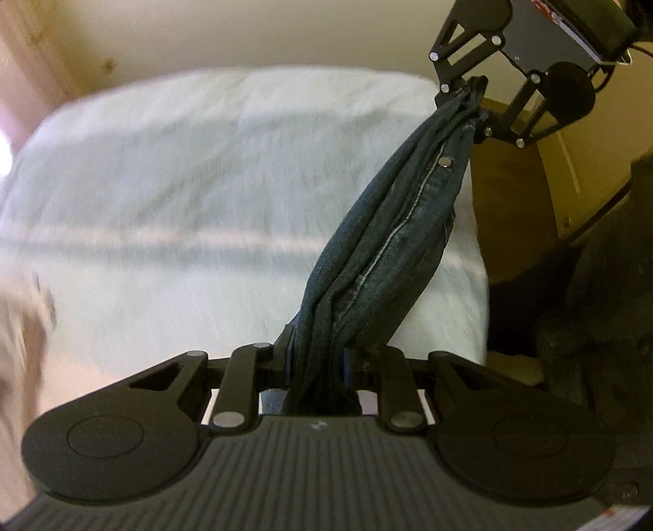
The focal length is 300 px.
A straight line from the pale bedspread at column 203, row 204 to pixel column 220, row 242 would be 4 inches long.
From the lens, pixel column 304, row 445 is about 2 inches away.
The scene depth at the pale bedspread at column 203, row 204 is 21 inches.
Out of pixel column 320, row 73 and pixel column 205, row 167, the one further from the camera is pixel column 320, row 73.
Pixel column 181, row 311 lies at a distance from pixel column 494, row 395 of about 19 inches.
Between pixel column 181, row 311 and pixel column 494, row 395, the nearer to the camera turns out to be pixel column 494, row 395.
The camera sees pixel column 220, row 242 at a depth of 20 inches.
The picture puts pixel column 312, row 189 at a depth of 21 inches.
